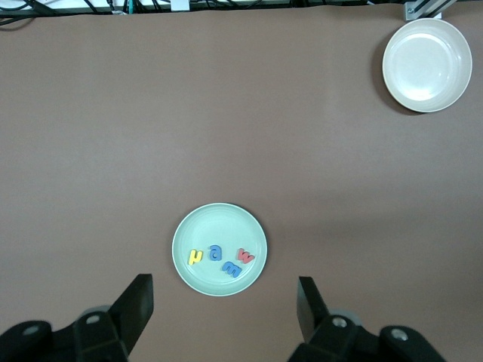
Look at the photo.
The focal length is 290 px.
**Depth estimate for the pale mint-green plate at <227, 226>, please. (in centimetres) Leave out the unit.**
63.5

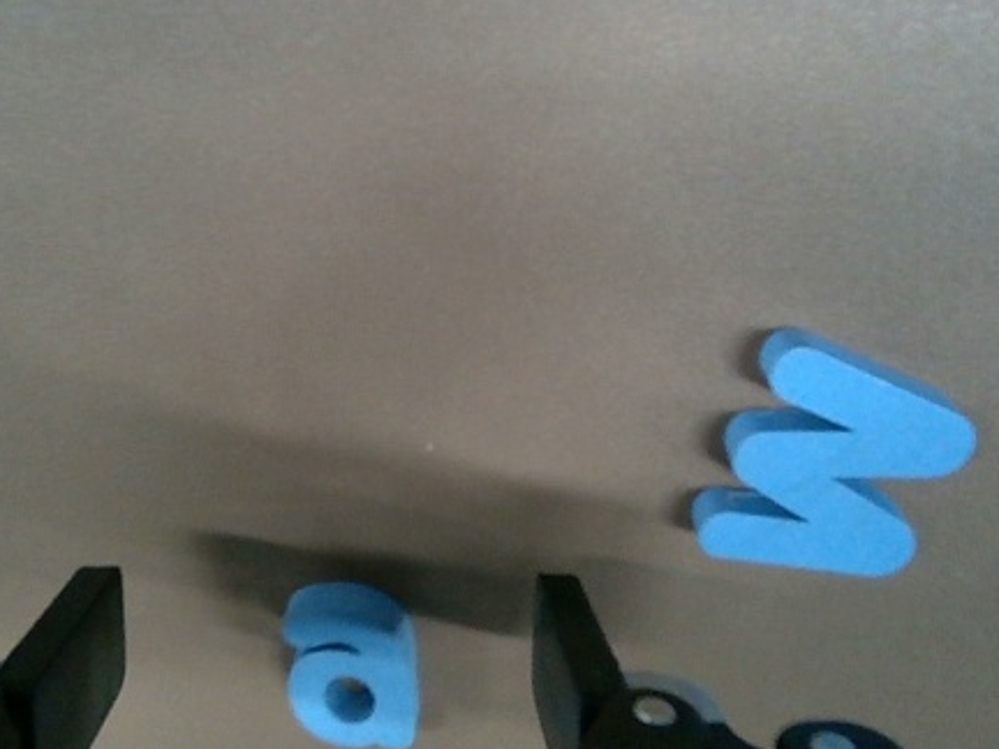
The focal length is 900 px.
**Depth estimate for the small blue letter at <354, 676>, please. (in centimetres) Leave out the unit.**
16.4

